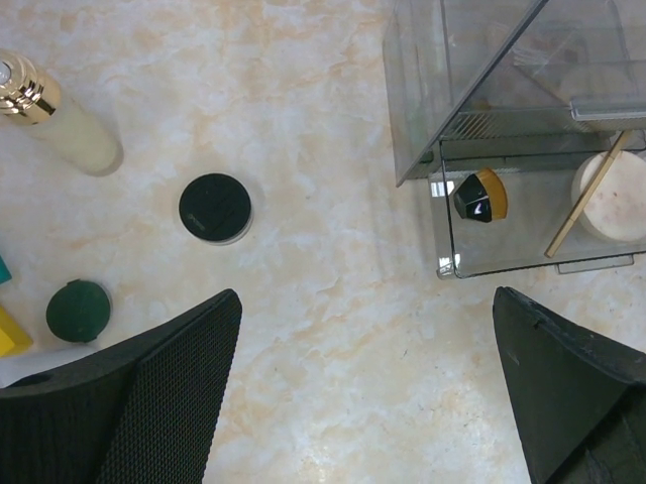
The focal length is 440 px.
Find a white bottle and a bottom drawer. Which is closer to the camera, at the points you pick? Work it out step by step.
White bottle: pixel (10, 85), depth ≈ 26.8 cm
Bottom drawer: pixel (500, 246), depth ≈ 45.0 cm
Depths: 26.8 < 45.0
Closer to the camera: white bottle
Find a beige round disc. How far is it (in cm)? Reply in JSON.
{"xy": [622, 212], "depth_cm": 39.9}
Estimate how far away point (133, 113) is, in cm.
41.5
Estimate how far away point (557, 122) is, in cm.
32.4
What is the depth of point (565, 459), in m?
0.094
